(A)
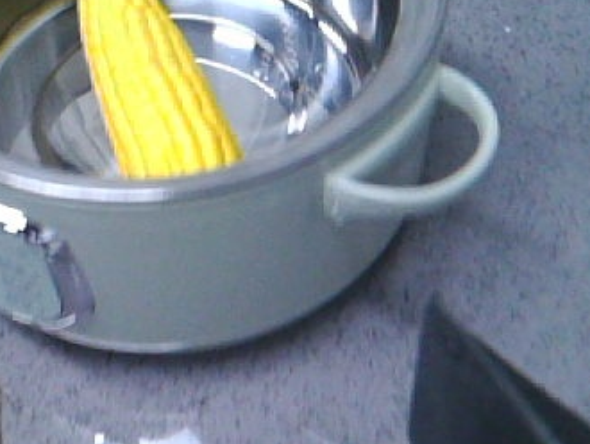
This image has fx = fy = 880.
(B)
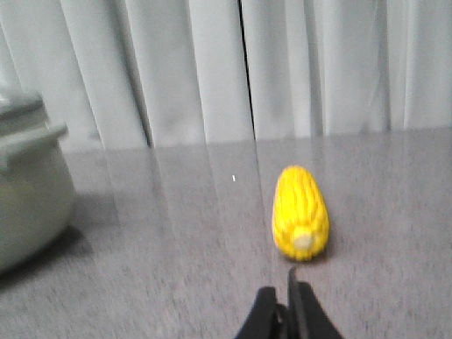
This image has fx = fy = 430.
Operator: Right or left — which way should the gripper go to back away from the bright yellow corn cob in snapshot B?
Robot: left
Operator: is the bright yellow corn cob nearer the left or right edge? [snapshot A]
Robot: left
